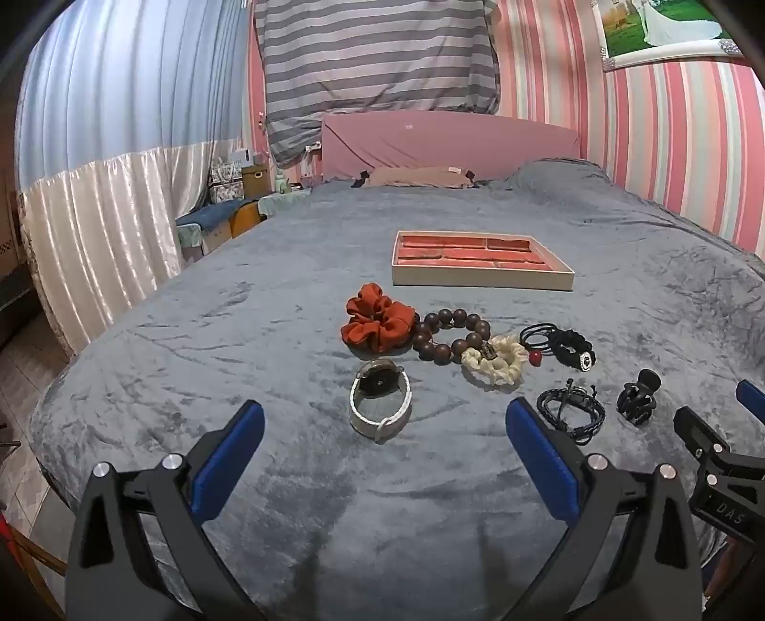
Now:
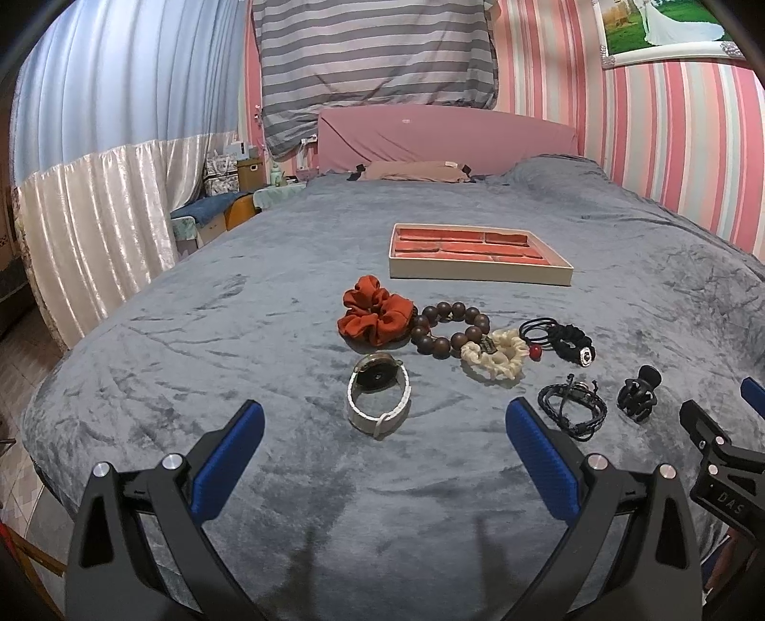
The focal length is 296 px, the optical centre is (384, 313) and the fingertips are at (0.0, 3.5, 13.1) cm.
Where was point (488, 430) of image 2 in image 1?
[486, 434]
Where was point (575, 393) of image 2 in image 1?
[574, 397]
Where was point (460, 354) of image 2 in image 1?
[461, 360]
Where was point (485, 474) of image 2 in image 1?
[482, 477]
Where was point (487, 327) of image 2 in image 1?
[488, 333]
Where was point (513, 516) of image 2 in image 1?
[509, 517]
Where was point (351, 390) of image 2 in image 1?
[354, 396]
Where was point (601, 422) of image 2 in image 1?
[599, 425]
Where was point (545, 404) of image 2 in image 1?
[544, 409]
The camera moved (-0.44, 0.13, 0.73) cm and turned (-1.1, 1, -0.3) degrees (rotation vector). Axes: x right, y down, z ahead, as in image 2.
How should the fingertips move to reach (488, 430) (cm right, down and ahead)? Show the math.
Same point in image 1: (486, 434)
Lens distortion: too large to triangulate
Depth ≈ 22.3 cm
Right of the camera ≈ 8.8 cm
Down from the camera ≈ 9.8 cm
Offset = (right, down, depth) - fingertips = (8.8, 9.8, 22.3) - (0.0, 3.5, 13.1) = (8.8, 6.3, 9.2) cm
Between the fingers? no
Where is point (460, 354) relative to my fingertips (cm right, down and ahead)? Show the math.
Same point in image 1: (461, 360)
Lens distortion: small
Corrected for the turn = (461, 360) rotated by (1.1, -1, 0.3) degrees = (455, 354)
Parallax in x = 455 - 460 = -5 px, too small to triangulate
Depth ≈ 31.7 cm
Right of the camera ≈ 8.5 cm
Down from the camera ≈ 4.6 cm
Offset = (right, down, depth) - fingertips = (8.5, 4.6, 31.7) - (0.0, 3.5, 13.1) = (8.5, 1.1, 18.6) cm
Between the fingers? no
